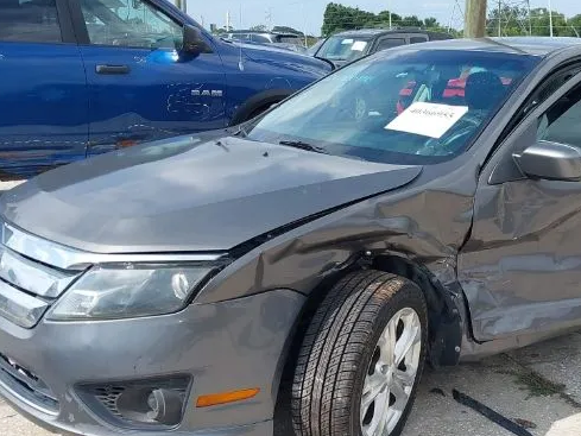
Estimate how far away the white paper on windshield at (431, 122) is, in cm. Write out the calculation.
Endpoints: (385, 127), (467, 108)
Physical span ≈ 37.0 cm
Apparent span = √((467 - 385)² + (127 - 108)²) = 84 px
Focal length ≈ 840 px
Distance from the camera = focal length · physical span / apparent span = 840 · 37.0 / 84 = 370.0 cm
